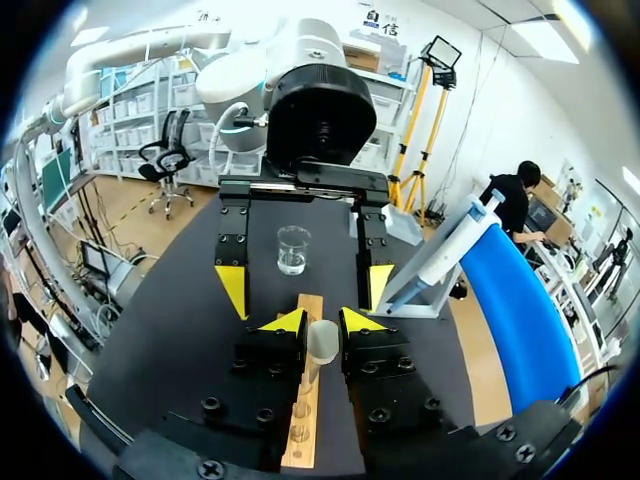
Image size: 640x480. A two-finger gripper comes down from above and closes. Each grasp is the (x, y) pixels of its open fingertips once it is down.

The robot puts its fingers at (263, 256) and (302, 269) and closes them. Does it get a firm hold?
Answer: No

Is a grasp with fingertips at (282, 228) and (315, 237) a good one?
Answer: No

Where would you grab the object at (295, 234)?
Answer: [[272, 246], [313, 250]]

